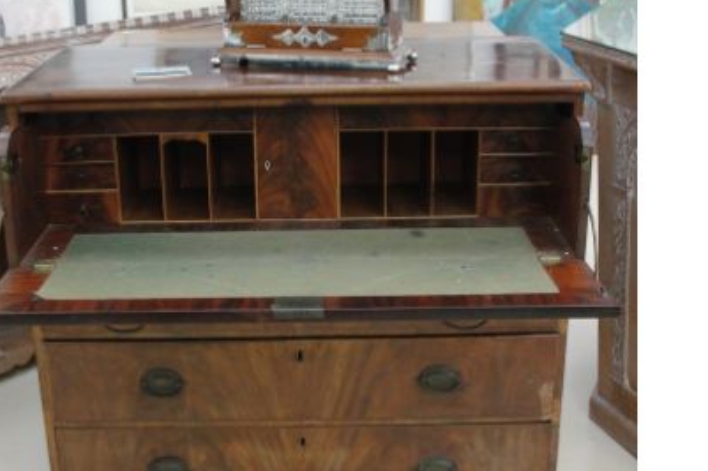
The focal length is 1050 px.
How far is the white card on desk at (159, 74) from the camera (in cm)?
219.9
